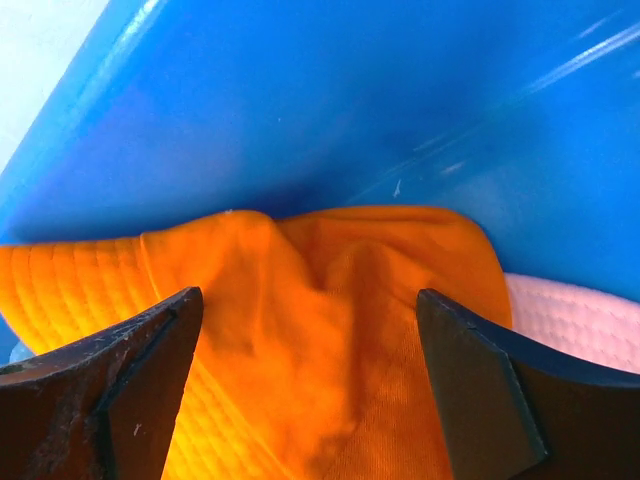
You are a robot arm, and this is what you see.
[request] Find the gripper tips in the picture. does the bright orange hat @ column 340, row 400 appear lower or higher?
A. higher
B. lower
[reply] B
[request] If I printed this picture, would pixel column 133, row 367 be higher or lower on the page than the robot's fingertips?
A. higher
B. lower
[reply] B
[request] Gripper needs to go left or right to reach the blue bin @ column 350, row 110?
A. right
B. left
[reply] A
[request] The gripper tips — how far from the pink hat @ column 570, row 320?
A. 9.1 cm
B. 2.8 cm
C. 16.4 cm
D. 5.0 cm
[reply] A
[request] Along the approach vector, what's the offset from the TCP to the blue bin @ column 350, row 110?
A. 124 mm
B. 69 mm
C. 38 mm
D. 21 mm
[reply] C
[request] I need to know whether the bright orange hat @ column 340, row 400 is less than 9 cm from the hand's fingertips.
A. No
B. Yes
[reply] B
